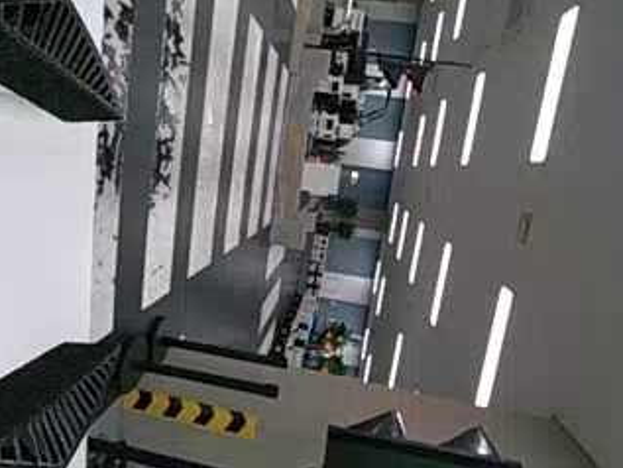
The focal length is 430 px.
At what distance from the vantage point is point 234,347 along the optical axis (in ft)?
17.63

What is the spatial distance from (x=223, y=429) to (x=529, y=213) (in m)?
3.12

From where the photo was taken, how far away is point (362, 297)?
1451.8 centimetres

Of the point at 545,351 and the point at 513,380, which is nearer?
the point at 545,351

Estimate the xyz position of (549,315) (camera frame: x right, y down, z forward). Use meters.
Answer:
(1.740, 0.603, 3.293)

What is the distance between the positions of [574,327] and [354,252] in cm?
1154.0

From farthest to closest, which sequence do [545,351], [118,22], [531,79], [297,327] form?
1. [297,327]
2. [531,79]
3. [545,351]
4. [118,22]

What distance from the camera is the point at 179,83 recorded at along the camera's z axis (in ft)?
8.32

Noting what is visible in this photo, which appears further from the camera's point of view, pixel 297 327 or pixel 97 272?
pixel 297 327

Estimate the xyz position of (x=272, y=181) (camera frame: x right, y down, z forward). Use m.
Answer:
(-0.584, -0.756, 6.168)

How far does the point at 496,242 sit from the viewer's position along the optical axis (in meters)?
4.58

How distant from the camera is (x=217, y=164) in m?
3.50

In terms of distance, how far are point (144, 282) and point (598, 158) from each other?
3041 mm

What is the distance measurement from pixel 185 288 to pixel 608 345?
2.74 metres

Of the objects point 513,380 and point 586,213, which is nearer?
point 586,213

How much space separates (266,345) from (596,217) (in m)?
6.46

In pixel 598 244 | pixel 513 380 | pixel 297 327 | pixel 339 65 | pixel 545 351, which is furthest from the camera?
pixel 297 327

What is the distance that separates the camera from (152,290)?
2.60m

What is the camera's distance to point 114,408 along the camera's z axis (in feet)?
7.56

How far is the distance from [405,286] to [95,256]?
7929 mm

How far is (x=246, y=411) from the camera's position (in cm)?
248.7

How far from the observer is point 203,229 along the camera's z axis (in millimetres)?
3411

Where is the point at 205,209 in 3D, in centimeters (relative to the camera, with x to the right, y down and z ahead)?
(-85.8, -19.7, 336.9)
